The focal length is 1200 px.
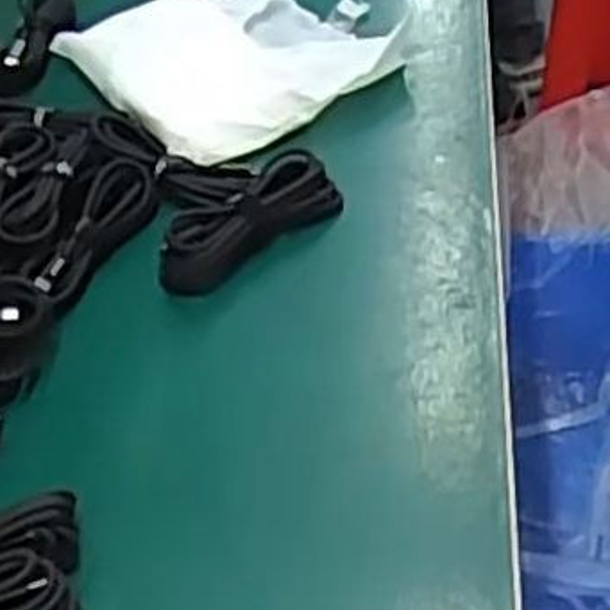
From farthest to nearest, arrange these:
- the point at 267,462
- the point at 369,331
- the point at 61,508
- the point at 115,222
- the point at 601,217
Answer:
the point at 601,217
the point at 115,222
the point at 369,331
the point at 267,462
the point at 61,508

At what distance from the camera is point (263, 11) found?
0.823m

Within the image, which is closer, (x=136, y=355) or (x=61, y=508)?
(x=61, y=508)

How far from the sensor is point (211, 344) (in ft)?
1.976

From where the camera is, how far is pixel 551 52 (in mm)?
2106

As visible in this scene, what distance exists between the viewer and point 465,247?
2.053 feet

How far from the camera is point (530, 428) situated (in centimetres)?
153.1

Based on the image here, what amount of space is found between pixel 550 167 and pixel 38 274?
106.0 cm

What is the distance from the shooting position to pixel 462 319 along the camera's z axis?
583 millimetres

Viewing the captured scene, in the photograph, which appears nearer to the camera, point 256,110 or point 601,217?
point 256,110

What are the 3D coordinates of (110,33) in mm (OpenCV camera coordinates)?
(-122, -169, 770)

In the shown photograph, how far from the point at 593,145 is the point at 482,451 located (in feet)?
3.758

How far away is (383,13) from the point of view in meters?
0.839

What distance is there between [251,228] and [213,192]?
50 mm

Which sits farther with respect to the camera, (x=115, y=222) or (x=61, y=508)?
(x=115, y=222)

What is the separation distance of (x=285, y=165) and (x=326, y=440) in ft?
0.600

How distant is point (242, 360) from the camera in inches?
23.33

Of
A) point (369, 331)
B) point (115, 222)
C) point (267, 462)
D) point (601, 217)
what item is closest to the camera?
point (267, 462)

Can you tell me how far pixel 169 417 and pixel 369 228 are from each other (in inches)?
6.13

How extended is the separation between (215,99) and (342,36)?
0.445ft

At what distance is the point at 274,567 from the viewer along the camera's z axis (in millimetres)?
487

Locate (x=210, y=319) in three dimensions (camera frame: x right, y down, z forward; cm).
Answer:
(-4.8, 0.8, 61.6)

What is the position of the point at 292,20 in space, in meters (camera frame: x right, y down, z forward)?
(-0.008, -0.190, 0.825)
